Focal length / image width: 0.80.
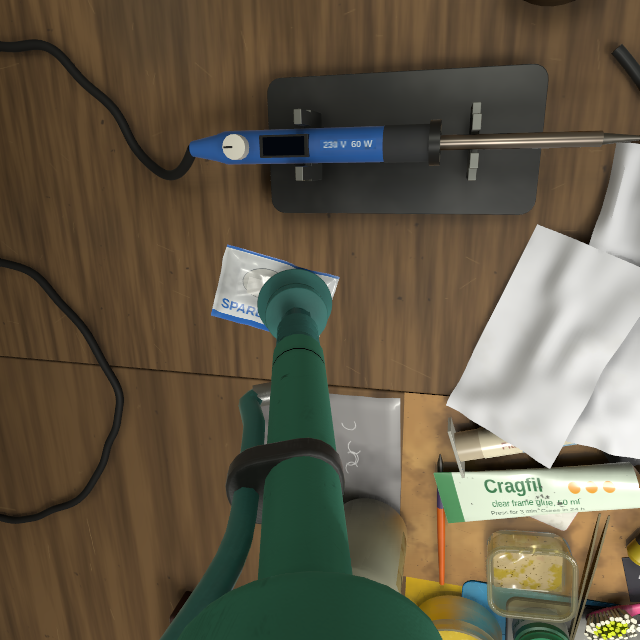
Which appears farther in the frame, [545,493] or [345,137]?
[545,493]

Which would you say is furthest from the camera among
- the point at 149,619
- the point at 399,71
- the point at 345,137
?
the point at 149,619

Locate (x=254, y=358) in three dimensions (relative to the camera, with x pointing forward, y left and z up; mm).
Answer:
(361, 46, -27)

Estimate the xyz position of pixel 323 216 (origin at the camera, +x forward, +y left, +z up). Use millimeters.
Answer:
(319, -2, 64)

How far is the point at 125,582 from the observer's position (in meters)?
0.459

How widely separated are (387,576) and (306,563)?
24.8 centimetres

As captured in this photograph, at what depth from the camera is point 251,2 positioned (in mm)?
293

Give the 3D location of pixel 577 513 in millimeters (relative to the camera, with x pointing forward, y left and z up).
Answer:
(335, -168, -126)

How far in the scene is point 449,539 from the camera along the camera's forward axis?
1.200 feet

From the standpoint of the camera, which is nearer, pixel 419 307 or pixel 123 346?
pixel 419 307

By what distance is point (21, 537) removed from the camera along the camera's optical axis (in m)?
0.475

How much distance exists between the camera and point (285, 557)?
0.092 m

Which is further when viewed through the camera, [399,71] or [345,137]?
[399,71]

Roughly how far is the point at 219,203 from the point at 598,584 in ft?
1.179

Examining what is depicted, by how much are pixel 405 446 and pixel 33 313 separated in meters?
0.297

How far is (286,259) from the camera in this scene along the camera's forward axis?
333mm

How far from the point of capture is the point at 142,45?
0.315 meters

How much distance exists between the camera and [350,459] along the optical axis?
36.4 centimetres

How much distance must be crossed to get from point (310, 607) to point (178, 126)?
1.034ft

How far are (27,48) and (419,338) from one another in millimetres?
311

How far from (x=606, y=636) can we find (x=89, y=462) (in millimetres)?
399

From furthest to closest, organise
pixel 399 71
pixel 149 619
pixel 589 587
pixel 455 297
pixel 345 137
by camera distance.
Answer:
pixel 149 619, pixel 589 587, pixel 455 297, pixel 399 71, pixel 345 137

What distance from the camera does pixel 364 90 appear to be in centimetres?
28.1
